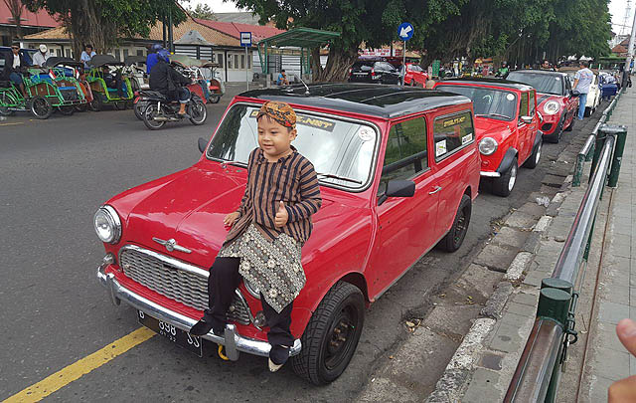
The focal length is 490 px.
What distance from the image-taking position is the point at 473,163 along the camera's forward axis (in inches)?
211

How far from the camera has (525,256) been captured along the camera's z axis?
5254 mm

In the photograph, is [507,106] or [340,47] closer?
[507,106]

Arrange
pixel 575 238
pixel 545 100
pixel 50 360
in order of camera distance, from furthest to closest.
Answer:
1. pixel 545 100
2. pixel 50 360
3. pixel 575 238

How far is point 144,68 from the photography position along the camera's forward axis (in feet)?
65.2

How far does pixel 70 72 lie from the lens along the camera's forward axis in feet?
47.1

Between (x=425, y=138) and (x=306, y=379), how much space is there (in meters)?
2.26

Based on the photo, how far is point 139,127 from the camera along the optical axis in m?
12.4

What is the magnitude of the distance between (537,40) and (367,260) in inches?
2037

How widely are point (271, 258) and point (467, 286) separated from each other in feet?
9.15

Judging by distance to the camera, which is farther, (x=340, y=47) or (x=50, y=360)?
(x=340, y=47)

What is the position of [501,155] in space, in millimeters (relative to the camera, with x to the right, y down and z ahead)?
(2776, -692, 7387)

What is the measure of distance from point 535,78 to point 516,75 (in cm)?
52

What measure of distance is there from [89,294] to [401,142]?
9.22ft

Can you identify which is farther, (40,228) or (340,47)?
(340,47)

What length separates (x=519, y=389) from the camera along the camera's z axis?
1604mm

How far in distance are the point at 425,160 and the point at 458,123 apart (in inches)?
42.6

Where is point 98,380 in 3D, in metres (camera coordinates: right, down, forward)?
(-1.35, 1.10, 3.01)

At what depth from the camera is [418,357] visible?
11.7 ft

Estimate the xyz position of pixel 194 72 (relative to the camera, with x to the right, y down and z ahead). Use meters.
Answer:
(-4.42, -4.61, 17.42)

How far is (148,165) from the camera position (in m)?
8.22

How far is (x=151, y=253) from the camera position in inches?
116

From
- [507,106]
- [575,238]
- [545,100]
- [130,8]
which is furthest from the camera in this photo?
[130,8]
